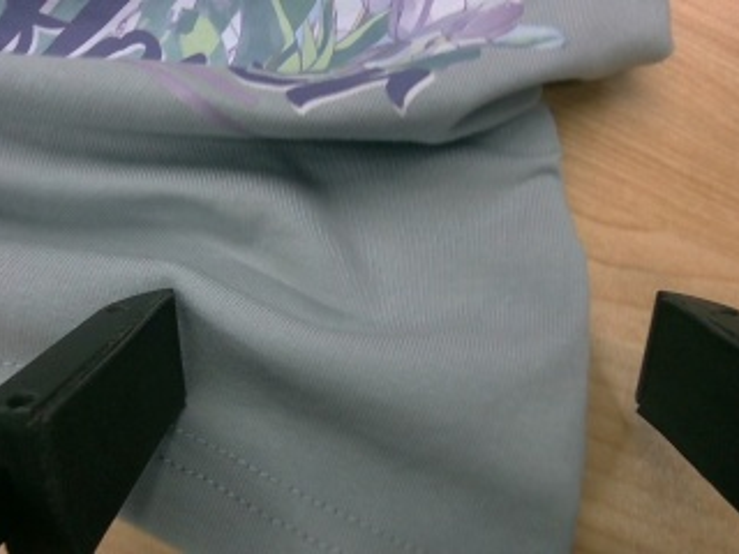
**distance point [232, 162] and the stitched hem at [255, 485]
A rough figure will do.**
60 millimetres

**Quick one: depth of the stitched hem at [255, 485]? A rough figure will do.**
83 millimetres

**From the camera, how far is point [476, 72]? A rough figure will do.**
95 millimetres

**What's the distance from my viewpoint to point [407, 368]? A rough figure will do.**
86 millimetres

**Give an estimate of the distance between point [590, 352] and point [539, 35]. A rough figure will do.**
69 millimetres

**In three-dimensional space, how far apart are point [405, 506] and point [407, 368]? A rough figure will do.**
23 millimetres

**Point [539, 35] vs point [405, 506]: is the first one farther from the camera? (yes/no)**
yes

**Could you work out the distance between point [476, 72] and point [615, 407]? A rough figure will do.**
71 millimetres

